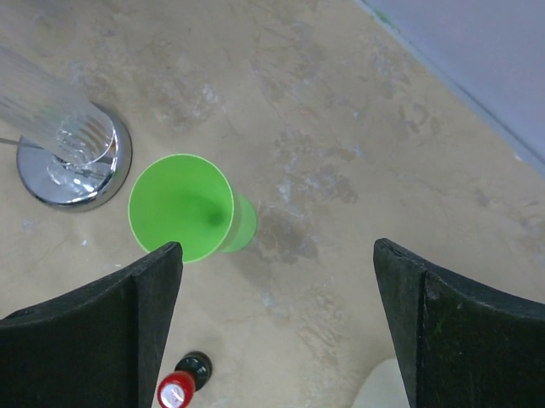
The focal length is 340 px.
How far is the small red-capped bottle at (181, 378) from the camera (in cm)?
32.9
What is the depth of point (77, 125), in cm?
26.3
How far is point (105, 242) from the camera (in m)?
0.424
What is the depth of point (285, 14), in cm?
44.6
